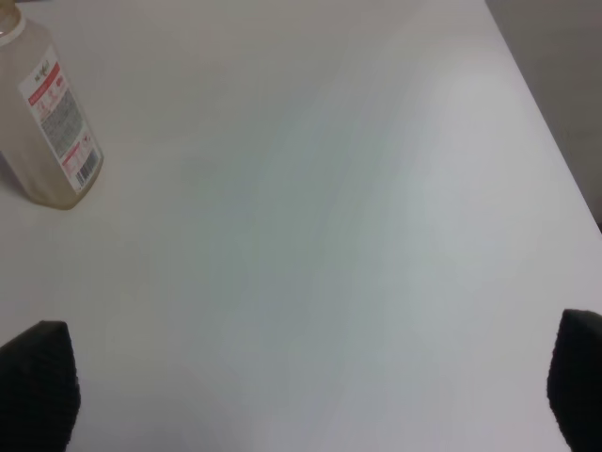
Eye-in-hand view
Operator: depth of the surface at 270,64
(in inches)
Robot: Around 20.9 inches
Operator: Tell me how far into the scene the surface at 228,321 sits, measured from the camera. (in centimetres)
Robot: Around 36.9 centimetres
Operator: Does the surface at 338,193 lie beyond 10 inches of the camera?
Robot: Yep
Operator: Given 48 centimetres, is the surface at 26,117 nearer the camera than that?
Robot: Yep
